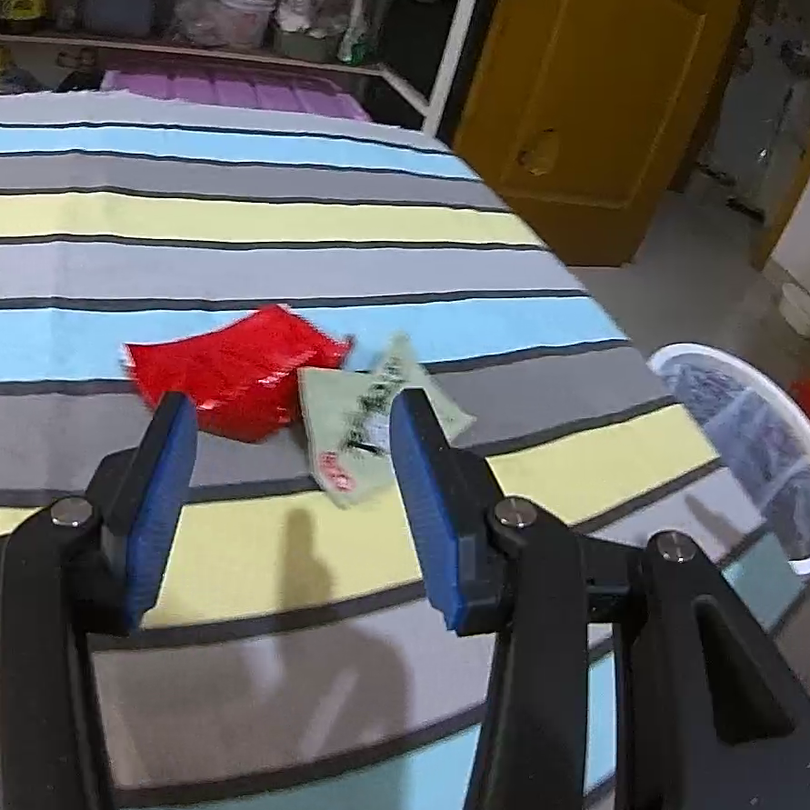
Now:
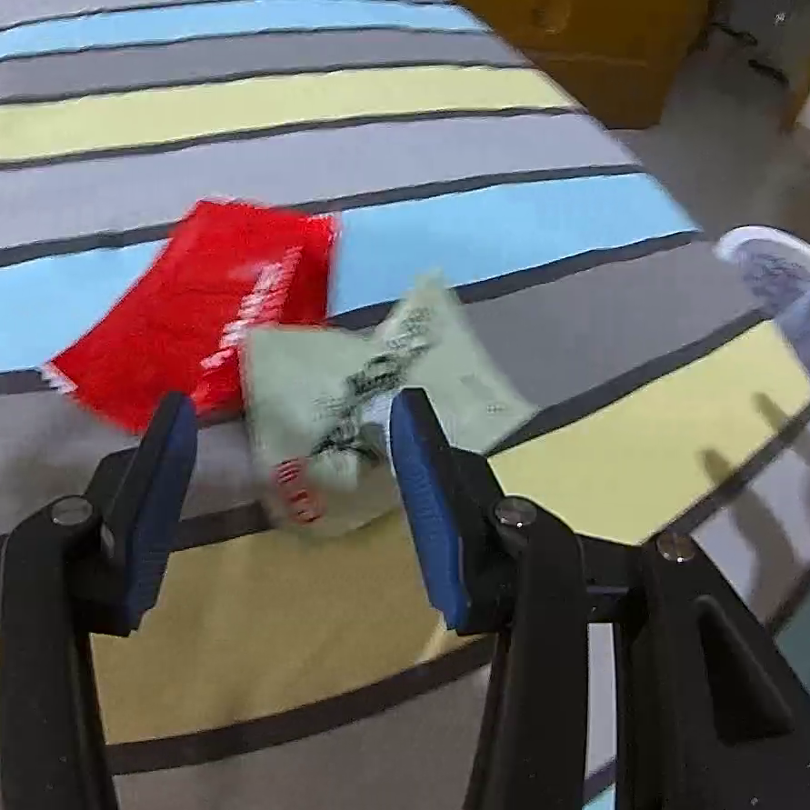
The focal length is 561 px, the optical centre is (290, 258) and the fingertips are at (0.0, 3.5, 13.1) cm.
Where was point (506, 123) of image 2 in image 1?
[485, 254]
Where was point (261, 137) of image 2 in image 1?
[306, 248]
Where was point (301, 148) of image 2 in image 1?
[334, 260]
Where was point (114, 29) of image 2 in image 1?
[187, 144]
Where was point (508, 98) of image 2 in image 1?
[489, 235]
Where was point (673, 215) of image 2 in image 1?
[608, 328]
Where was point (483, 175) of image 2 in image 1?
[463, 290]
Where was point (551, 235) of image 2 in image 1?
[508, 334]
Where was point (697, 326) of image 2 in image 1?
[613, 404]
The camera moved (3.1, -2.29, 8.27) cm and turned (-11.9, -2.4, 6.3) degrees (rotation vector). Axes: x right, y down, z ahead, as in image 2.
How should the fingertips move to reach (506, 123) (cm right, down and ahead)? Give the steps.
Same point in image 1: (485, 254)
Lens distortion: too large to triangulate
Estimated depth ~ 26.2 cm
Right of the camera ~ 10.9 cm
Down from the camera ~ -6.9 cm
From the fingertips = (right, down, depth) - fingertips = (10.9, -6.9, 26.2) - (0.0, 3.5, 13.1) = (10.9, -10.4, 13.1) cm
Would the fingertips close on that exact spot? no
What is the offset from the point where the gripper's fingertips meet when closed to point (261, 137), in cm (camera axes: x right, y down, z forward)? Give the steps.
Same point in image 1: (306, 248)
Lens distortion: small
Without the rotation = (306, 248) rotated by (11.9, 2.4, -6.3) degrees = (323, 126)
Disparity in x = 323 - 261 = 62 px
Pixels from centre = 323 - 290 = 33 px
Depth = (focal length * move right - pixels from centre * move ahead) / disparity = (561 * 3.1 - 33 * 8.27) / 62 = (1739.1 - 272.91) / 62 = 1466.19 / 62 = 23.6 cm
Right of the camera = (x - centre x) * depth / focal length = (261 - 290) * 23.6 / 561 = -1.2 cm
Down from the camera = (y - centre y) * depth / focal length = (137 - 258) * 23.6 / 561 = -5.1 cm
From the fingertips = (right, down, depth) - fingertips = (-1.2, -5.1, 23.6) - (0.0, 3.5, 13.1) = (-1.2, -8.6, 10.5) cm
Would the fingertips close on that exact spot? no
